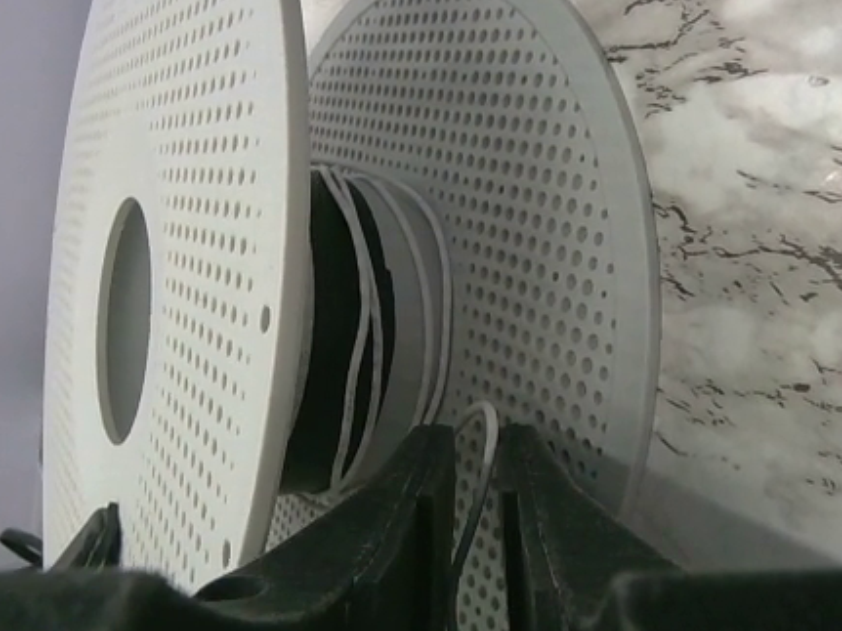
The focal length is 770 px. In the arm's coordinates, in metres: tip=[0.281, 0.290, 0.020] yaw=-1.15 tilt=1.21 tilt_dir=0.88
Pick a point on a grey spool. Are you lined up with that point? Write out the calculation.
Grey spool: pixel (463, 84)
Where the gripper would land if it went straight down: (480, 445)
Gap right in the picture ≈ -0.015 m
Gap up in the picture ≈ 0.081 m
Picture right, in the arm's axes = (cos(yaw), sin(yaw)) = (cos(-1.15), sin(-1.15)) = (0.408, -0.913)
Picture up, in the arm's axes = (-sin(yaw), cos(yaw)) = (0.913, 0.408)
Move = gap right · picture right + gap up · picture up = -0.015 · (0.408, -0.913) + 0.081 · (0.913, 0.408) = (0.068, 0.047) m
Goal = tip + move = (0.281, 0.290) + (0.068, 0.047) = (0.349, 0.337) m
Distance to move = √(0.068² + 0.047²) = 0.083 m
Lined up (within 0.02 m)? 0.083 ≥ 0.02, so no
